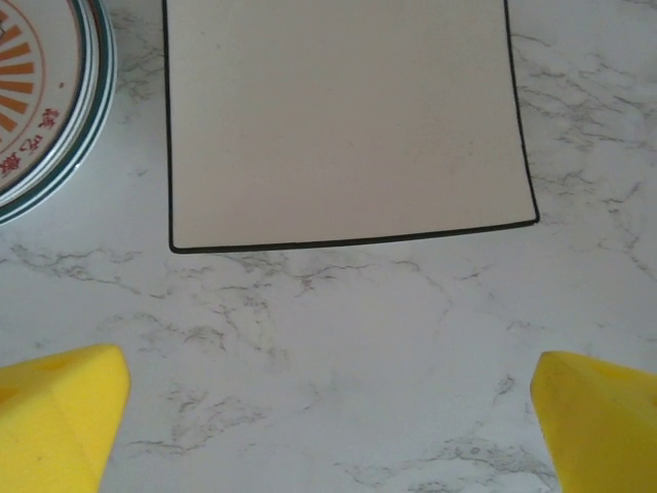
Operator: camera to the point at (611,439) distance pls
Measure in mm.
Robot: about 70 mm
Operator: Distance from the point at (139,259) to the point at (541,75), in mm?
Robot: about 288 mm
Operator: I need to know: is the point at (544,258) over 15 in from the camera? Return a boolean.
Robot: false
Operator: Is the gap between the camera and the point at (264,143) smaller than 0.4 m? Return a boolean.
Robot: true
